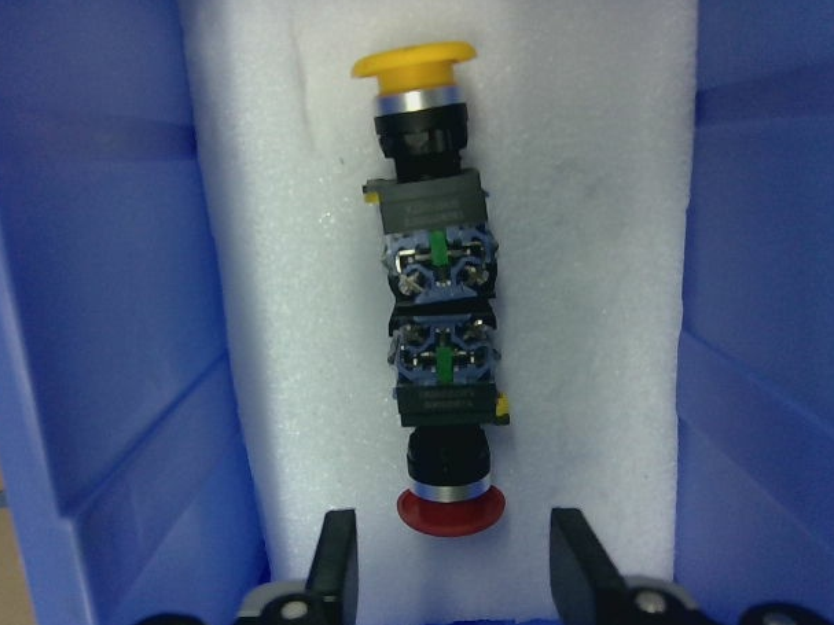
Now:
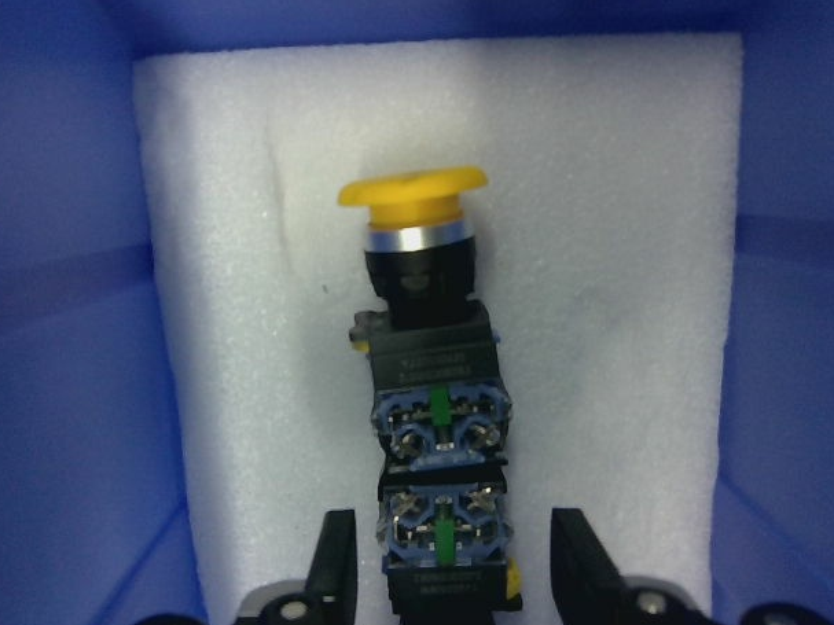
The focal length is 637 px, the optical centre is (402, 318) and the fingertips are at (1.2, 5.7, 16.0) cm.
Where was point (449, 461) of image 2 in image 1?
[446, 295]
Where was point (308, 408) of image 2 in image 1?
[329, 267]
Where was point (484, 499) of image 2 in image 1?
[476, 329]
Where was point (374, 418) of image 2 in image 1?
[384, 259]
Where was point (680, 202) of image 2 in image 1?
[647, 81]
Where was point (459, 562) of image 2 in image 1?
[456, 382]
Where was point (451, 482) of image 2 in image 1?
[448, 313]
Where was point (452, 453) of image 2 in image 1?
[449, 289]
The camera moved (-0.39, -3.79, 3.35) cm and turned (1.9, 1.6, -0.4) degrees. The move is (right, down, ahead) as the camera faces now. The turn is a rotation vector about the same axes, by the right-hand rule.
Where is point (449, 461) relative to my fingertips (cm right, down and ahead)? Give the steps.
Match in image 1: (446, 295)
Lens distortion: small
Without the rotation = (446, 295) rotated by (-1.9, -1.6, 0.4) degrees = (428, 316)
Disparity in y = 316 - 461 = -145 px
Pixels from centre = 316 - 318 = -2 px
Depth = (focal length · move down - pixels from centre · move ahead) / disparity = (637 · (-3.79) - (-2) · 3.35) / (-145) = (-2414.23 - (-6.7)) / (-145) = -2407.53 / (-145) = 16.6 cm
Right of the camera = (x - centre x) · depth / focal length = (449 - 402) · 16.6 / 637 = 1.2 cm
Down from the camera = (y - centre y) · depth / focal length = (461 - 318) · 16.6 / 637 = 3.7 cm
Offset = (right, down, depth) - fingertips = (1.2, 3.7, 16.6) - (1.2, 5.7, 16.0) = (0.0, -2.0, 0.6) cm
Between the fingers? no
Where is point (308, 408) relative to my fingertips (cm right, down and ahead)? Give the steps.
Match in image 1: (329, 267)
Lens distortion: small
Without the rotation = (329, 267) rotated by (-1.9, -1.6, 0.4) degrees = (311, 287)
Disparity in y = 287 - 408 = -121 px
Pixels from centre = 287 - 318 = -31 px
Depth = (focal length · move down - pixels from centre · move ahead) / disparity = (637 · (-3.79) - (-31) · 3.35) / (-121) = (-2414.23 - (-103.85)) / (-121) = -2310.38 / (-121) = 19.1 cm
Right of the camera = (x - centre x) · depth / focal length = (308 - 402) · 19.1 / 637 = -2.8 cm
Down from the camera = (y - centre y) · depth / focal length = (408 - 318) · 19.1 / 637 = 2.7 cm
Offset = (right, down, depth) - fingertips = (-2.8, 2.7, 19.1) - (1.2, 5.7, 16.0) = (-4.0, -3.0, 3.1) cm
Between the fingers? no
